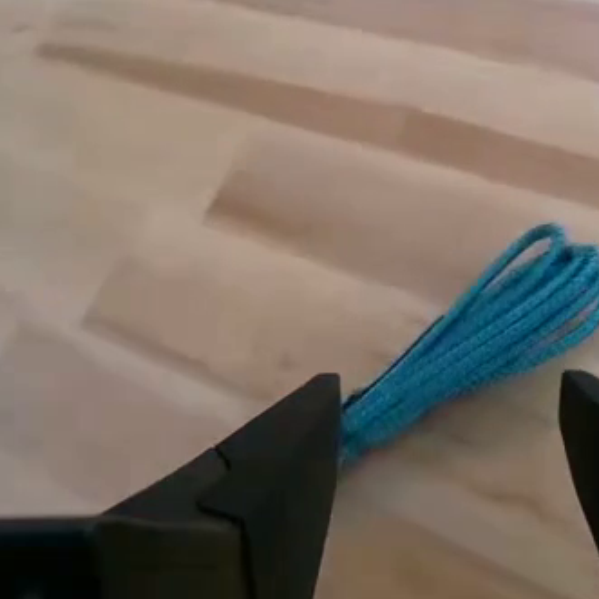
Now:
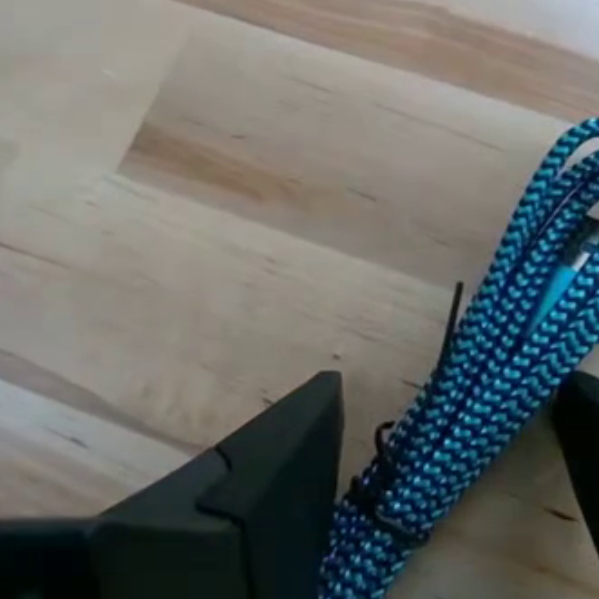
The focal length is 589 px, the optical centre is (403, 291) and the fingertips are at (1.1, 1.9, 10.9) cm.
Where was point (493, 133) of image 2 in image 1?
[450, 190]
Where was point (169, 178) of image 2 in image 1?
[235, 227]
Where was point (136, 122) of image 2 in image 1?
[213, 191]
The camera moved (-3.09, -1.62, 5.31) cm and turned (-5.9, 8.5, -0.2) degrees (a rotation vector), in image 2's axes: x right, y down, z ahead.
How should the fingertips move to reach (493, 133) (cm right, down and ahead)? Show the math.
Same point in image 1: (450, 190)
Lens distortion: small
With the camera's turn undone = (450, 190) rotated by (5.9, -8.5, 0.2) degrees = (363, 126)
Parallax in x = 363 − 493 = -130 px
Pixels from centre = 363 − 403 = -40 px
Depth = (focal length × move right − pixels from centre × move ahead) ÷ parallax = (589 × (-3.09) − (-40) × 5.31) ÷ (-130) = (-1820.01 − (-212.4)) ÷ (-130) = -1607.61 ÷ (-130) = 12.4 cm
Right of the camera = (x − centre x) × depth ÷ focal length = (493 − 403) × 12.4 ÷ 589 = 1.9 cm
Down from the camera = (y − centre y) × depth ÷ focal length = (133 − 291) × 12.4 ÷ 589 = -3.3 cm
Offset = (right, down, depth) − fingertips = (1.9, -3.3, 12.4) − (1.1, 1.9, 10.9) = (0.8, -5.2, 1.5) cm
Between the fingers? no
